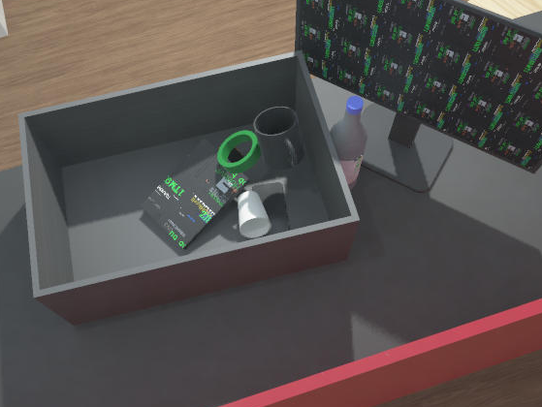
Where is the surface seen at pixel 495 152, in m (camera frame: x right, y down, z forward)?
(0.454, -0.103, 1.199)

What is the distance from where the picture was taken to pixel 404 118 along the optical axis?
1279 millimetres

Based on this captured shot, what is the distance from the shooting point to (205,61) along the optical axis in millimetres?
2558

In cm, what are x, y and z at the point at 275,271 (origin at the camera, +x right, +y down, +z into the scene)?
(1.0, 14.3, 121.4)

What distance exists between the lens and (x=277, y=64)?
4.034 ft

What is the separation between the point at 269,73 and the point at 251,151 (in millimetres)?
178

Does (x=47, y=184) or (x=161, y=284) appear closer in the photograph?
(x=161, y=284)

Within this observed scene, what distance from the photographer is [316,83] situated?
4.779ft

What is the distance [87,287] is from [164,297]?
19.5 centimetres

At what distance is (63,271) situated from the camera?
1.19m

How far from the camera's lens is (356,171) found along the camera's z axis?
1.25 m

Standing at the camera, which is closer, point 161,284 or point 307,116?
point 161,284

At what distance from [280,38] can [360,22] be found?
61.73 inches

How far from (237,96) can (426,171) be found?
46.0 cm

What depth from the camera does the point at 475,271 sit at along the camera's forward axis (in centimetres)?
124.7

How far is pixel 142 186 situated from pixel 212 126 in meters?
0.22

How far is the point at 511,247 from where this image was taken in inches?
49.96

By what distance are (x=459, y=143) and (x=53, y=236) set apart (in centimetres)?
93.1

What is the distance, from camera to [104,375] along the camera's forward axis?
45.87 inches

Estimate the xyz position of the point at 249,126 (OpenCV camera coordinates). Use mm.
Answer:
(-52, -186, 1405)
